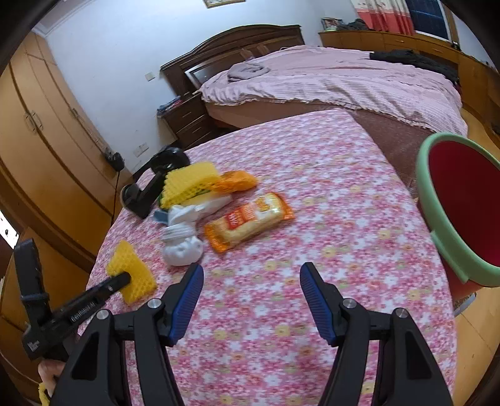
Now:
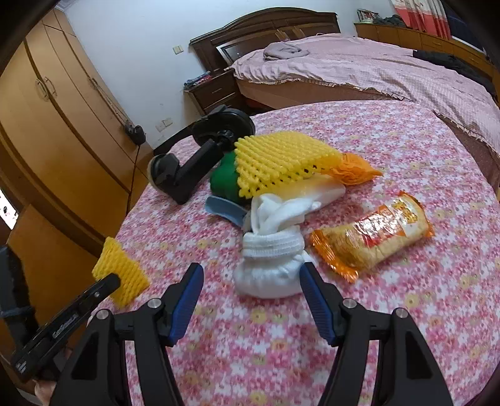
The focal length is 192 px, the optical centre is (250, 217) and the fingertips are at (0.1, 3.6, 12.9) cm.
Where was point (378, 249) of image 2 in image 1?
[237, 230]
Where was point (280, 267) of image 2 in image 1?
[178, 245]
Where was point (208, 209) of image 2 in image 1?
[155, 219]
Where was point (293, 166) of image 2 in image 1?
[187, 187]
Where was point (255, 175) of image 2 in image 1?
[169, 195]
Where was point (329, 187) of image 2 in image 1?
[217, 196]
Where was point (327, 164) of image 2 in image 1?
[208, 182]
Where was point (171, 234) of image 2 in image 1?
[136, 239]
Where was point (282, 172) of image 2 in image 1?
[181, 192]
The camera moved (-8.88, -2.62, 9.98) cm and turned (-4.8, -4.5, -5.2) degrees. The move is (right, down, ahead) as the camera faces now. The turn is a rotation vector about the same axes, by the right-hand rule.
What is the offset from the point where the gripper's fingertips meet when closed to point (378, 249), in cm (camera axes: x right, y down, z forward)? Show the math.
Same point in image 1: (237, 230)
Lens distortion: too large to triangulate
Depth by eye ~ 11.2 cm
Right of the camera ~ 9.0 cm
Down from the camera ~ 2.3 cm
Offset = (right, down, depth) - fingertips = (9.0, 2.3, 11.2) - (0.1, 3.6, 12.9) = (8.9, -1.3, -1.7) cm
Between the fingers? no
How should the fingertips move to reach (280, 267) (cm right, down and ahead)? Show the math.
Same point in image 1: (178, 245)
Lens distortion: too large to triangulate
Depth by eye ~ 12.1 cm
Right of the camera ~ 2.0 cm
Down from the camera ~ 3.3 cm
Offset = (right, down, depth) - fingertips = (2.0, 3.3, 12.1) - (0.1, 3.6, 12.9) = (1.9, -0.3, -0.8) cm
Between the fingers? yes
